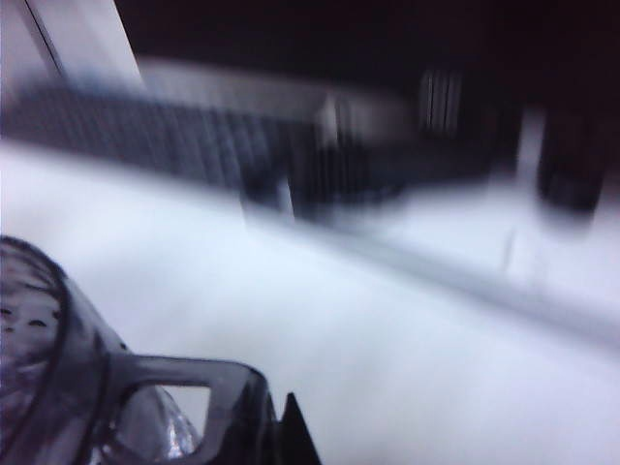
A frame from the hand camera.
Can you tell if the spot at pixel (x=317, y=91) is closer to the camera than the spot at pixel (x=15, y=162)? (yes/no)
Answer:
yes
Identify whichever of the spot at pixel (x=589, y=15) and the spot at pixel (x=120, y=19) lies farther from the camera.
Answer:
the spot at pixel (x=120, y=19)
Is the spot at pixel (x=170, y=180) nearer than 20 cm to the camera or not? (yes/no)
Answer:
no
What's the depth of the spot at pixel (x=371, y=175) in this frame?
Answer:
32.8 cm
Is the separation between the spot at pixel (x=8, y=201) and the camera under 90 cm? (yes/no)
Answer:
yes
how far between the spot at pixel (x=8, y=201) and the spot at pixel (x=170, y=180)
Answer:
18.2 cm
In three-dimensional space, how far apart are the spot at pixel (x=120, y=19) and the spot at pixel (x=589, y=15)?
Answer:
33.1 cm
